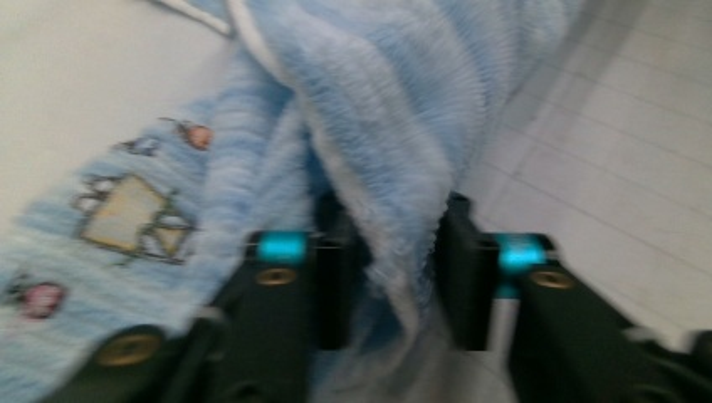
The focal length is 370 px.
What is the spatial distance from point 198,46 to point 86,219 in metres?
0.11

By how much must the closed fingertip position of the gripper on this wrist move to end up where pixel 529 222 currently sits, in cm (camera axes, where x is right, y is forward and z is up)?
(4.7, 0.6, 0.1)

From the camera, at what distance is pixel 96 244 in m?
0.10

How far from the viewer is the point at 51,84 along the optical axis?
172 millimetres

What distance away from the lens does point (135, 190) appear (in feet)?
0.36

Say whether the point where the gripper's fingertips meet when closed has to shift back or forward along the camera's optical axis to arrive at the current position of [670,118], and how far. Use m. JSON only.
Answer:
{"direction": "forward", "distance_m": 0.023}

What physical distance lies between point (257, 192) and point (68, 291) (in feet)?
0.18

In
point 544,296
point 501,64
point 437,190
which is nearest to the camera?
point 544,296

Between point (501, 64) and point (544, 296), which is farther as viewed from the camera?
point (501, 64)

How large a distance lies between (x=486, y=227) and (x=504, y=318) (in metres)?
0.04

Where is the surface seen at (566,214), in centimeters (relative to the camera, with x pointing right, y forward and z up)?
(7.0, 12.0, -0.4)

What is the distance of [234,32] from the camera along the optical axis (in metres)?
0.18

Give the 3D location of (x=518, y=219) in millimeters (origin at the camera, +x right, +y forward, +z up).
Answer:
(54, 120, -6)

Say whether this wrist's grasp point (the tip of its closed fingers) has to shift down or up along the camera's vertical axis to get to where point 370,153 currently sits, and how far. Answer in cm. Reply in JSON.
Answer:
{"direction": "up", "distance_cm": 1.9}

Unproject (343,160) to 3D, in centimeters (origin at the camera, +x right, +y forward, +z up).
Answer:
(-0.3, 8.9, 1.0)

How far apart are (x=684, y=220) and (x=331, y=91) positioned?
0.390 feet

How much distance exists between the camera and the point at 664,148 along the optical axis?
130mm

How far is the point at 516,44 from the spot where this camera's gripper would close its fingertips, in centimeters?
7.4

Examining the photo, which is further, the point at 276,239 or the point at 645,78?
the point at 645,78

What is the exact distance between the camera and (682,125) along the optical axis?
134 millimetres

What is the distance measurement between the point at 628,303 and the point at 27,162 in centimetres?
22.3

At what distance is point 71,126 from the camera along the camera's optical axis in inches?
6.18

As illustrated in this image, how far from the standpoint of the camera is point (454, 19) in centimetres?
10.1

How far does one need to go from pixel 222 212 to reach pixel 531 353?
80mm

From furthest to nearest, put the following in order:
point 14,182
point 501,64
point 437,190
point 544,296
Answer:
point 14,182 → point 501,64 → point 437,190 → point 544,296

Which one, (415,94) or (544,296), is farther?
(415,94)

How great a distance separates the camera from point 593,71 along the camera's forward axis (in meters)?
0.15
